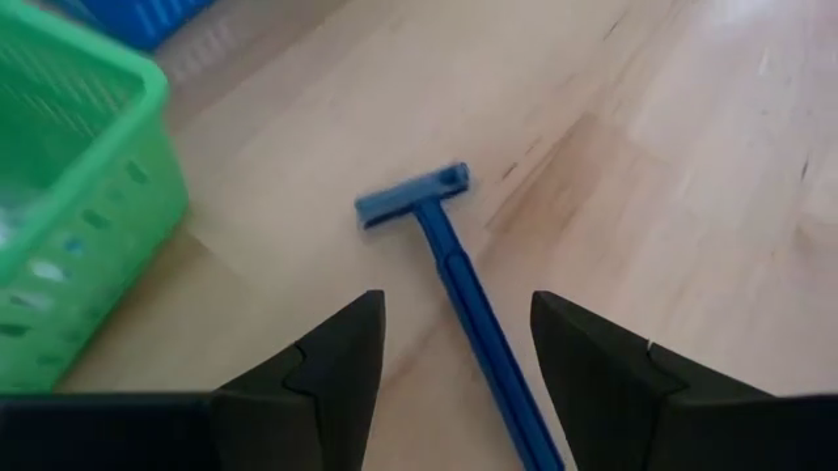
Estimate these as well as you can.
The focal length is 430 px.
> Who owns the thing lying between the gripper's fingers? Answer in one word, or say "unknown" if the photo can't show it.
Unknown
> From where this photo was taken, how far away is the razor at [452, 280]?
0.128m
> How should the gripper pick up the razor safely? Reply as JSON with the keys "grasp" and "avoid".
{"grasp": "the handle", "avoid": "the head, where the blade may be"}
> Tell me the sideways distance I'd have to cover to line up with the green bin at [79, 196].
left 0.081m
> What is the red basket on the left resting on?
The basket on the left is green, not red, and it rests on a wood-look surface.
